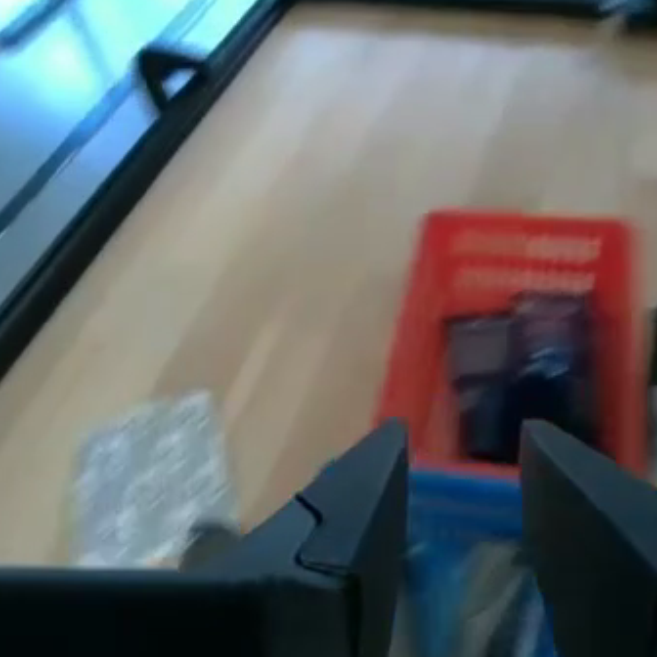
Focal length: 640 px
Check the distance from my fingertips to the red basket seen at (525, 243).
~260 mm.
